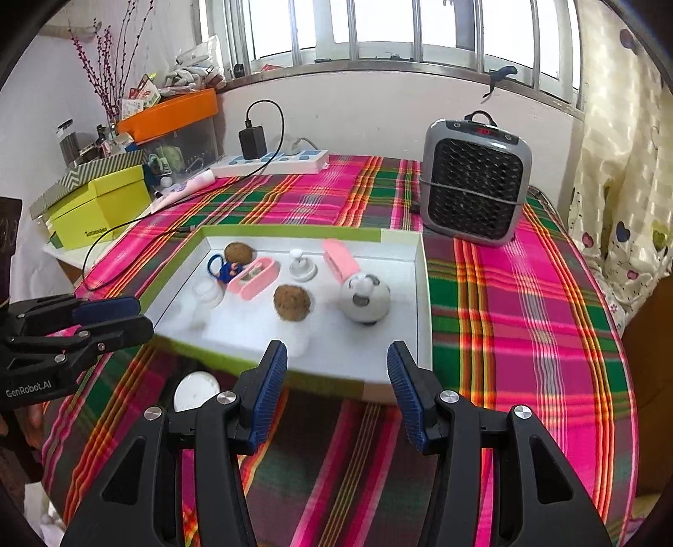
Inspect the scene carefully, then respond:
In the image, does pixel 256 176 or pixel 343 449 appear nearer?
pixel 343 449

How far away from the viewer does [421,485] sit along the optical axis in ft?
0.36

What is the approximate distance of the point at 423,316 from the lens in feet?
0.58

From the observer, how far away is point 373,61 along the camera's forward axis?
1.308ft

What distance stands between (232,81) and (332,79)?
277 mm

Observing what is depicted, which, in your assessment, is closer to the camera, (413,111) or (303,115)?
(413,111)

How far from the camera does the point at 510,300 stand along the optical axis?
205 millimetres

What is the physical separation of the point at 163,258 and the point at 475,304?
370mm

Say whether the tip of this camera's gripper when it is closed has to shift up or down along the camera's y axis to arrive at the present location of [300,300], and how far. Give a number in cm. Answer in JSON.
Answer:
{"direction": "up", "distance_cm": 2.3}

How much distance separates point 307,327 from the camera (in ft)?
0.66

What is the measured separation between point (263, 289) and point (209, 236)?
0.358 ft

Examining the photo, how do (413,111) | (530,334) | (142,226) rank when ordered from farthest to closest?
1. (413,111)
2. (142,226)
3. (530,334)

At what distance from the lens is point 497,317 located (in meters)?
0.19

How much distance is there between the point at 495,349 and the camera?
171 mm

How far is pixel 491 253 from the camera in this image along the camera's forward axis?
25.0cm

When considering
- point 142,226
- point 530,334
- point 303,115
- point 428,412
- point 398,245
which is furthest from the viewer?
point 303,115

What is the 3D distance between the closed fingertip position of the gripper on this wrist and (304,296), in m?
0.07

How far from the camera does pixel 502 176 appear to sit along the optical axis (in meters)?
0.20

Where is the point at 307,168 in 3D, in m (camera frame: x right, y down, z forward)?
(-0.049, -0.205, 0.434)

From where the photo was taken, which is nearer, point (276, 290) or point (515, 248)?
point (276, 290)

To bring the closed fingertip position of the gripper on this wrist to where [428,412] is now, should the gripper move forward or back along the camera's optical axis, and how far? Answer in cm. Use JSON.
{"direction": "back", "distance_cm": 6.1}

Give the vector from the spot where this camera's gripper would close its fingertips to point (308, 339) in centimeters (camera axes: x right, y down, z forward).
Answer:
(-2.1, 0.7, 6.4)

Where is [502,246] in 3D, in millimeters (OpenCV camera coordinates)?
(204, -43, 265)

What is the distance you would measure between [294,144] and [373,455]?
0.51 meters

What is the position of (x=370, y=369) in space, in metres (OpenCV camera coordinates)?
(0.025, 0.061, 0.172)

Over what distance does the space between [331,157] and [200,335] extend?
1.493 feet

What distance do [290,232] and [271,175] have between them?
0.27 meters
